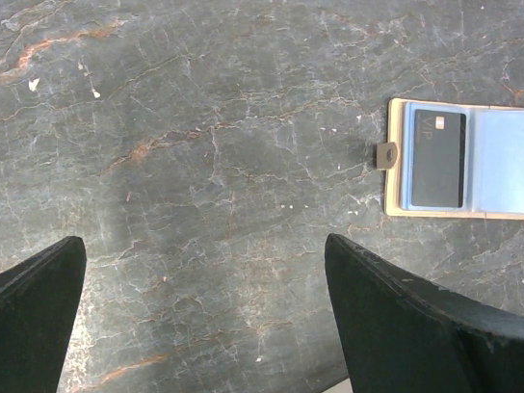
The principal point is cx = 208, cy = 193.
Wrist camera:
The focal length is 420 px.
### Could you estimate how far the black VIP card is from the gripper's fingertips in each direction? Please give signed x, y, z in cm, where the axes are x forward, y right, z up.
[22.2, 20.8, 6.1]

